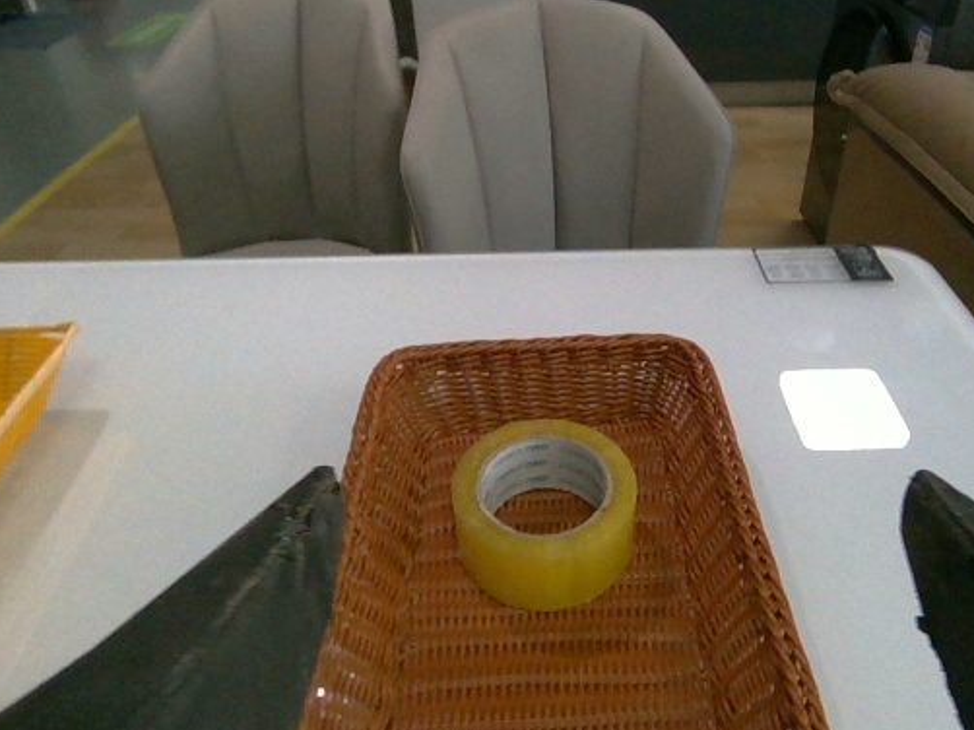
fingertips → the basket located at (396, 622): 38 cm
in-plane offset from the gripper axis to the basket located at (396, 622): left 10 cm and down 30 cm
